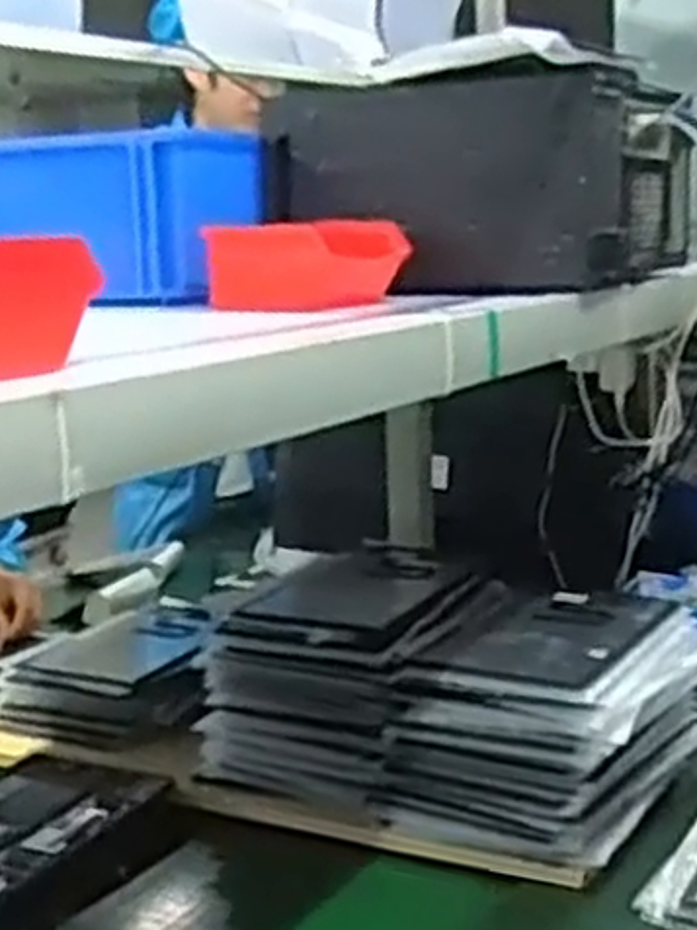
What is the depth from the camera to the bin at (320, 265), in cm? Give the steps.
Edges: (207, 266), (411, 254)
Actual span parallel to the image plane ~ 17.0 cm
Span in pixels = sqrt((411 - 207)**2 + (266 - 254)**2) = 204 px
Focal length ~ 1370 px
Depth = focal length * actual span / span in pixels = 1370 * 17.0 / 204 = 114.2 cm
